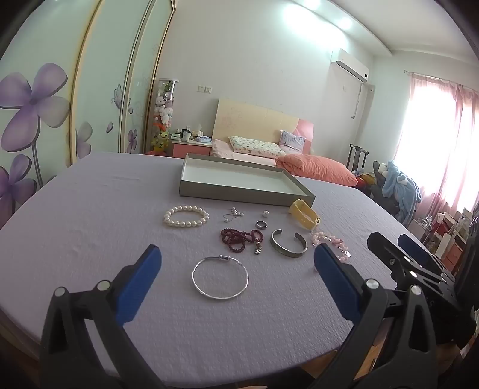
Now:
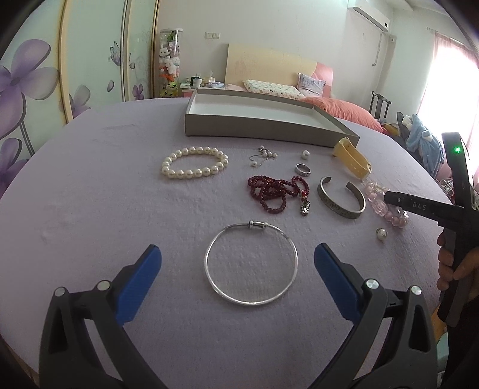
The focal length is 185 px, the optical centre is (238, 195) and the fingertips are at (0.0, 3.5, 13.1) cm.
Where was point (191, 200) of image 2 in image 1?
[183, 241]
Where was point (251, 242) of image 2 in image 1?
[219, 267]
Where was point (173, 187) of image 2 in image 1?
[172, 231]
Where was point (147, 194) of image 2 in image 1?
[154, 234]
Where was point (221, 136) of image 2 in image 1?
[205, 198]
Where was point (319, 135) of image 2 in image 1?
[280, 198]
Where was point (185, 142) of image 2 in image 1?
[179, 201]
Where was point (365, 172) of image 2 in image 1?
[312, 224]
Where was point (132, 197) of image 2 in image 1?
[144, 234]
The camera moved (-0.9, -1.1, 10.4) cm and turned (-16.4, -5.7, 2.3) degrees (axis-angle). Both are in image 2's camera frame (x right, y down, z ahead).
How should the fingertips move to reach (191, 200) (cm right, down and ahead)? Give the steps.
Same point in image 1: (183, 241)
Lens distortion: too large to triangulate
Estimated depth ≈ 16.9 cm
Right of the camera = (x - centre x) * depth / focal length = (191 - 238) * 16.9 / 185 = -4.3 cm
Down from the camera = (y - centre y) * depth / focal length = (200 - 195) * 16.9 / 185 = 0.5 cm
Offset = (right, down, depth) - fingertips = (-4.3, 0.5, 16.9) - (0.0, 3.5, 13.1) = (-4.3, -3.0, 3.8) cm
Between the fingers? no
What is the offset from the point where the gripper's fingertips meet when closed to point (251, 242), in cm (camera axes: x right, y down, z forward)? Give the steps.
Same point in image 1: (219, 267)
Lens distortion: too large to triangulate
Estimated depth ≈ 14.5 cm
Right of the camera = (x - centre x) * depth / focal length = (251 - 238) * 14.5 / 185 = 1.0 cm
Down from the camera = (y - centre y) * depth / focal length = (242 - 195) * 14.5 / 185 = 3.7 cm
Offset = (right, down, depth) - fingertips = (1.0, 3.7, 14.5) - (0.0, 3.5, 13.1) = (1.0, 0.2, 1.4) cm
Between the fingers? maybe
